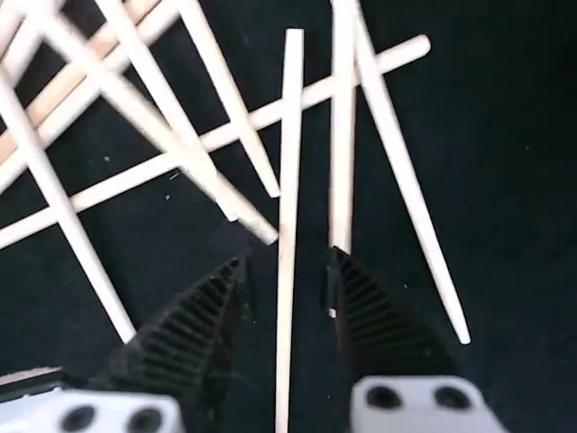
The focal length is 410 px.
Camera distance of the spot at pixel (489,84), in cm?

About 12.9 cm.

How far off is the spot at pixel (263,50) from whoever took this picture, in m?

0.124 m, roughly.

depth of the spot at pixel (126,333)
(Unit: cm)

About 16.5 cm.

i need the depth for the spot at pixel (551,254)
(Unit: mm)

156 mm or so.

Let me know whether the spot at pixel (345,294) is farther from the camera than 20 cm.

no

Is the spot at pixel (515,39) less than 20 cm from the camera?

yes

